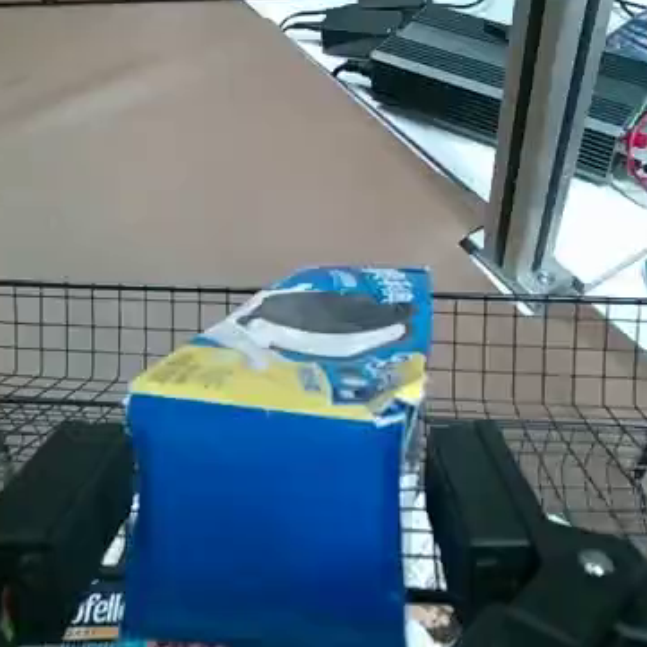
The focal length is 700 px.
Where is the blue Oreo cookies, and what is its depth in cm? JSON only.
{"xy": [267, 522], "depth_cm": 13.3}
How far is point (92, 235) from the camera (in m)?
0.58
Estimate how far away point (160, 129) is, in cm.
68.6
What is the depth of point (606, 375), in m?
0.46
